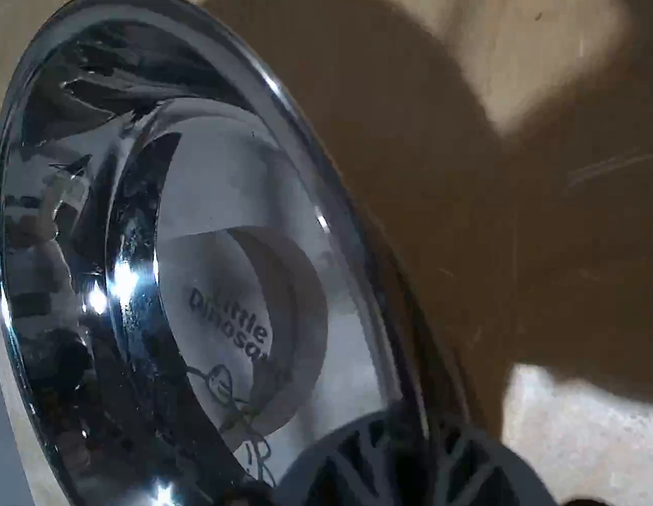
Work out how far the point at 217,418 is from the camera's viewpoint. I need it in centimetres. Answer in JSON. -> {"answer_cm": 19.9}
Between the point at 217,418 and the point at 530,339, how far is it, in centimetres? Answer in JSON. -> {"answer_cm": 12.9}
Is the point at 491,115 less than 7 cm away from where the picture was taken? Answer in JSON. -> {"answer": false}
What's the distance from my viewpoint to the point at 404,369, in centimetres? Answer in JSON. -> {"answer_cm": 8.9}
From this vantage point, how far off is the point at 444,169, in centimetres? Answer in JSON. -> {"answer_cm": 13.8}
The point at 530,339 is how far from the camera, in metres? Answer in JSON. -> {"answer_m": 0.129}
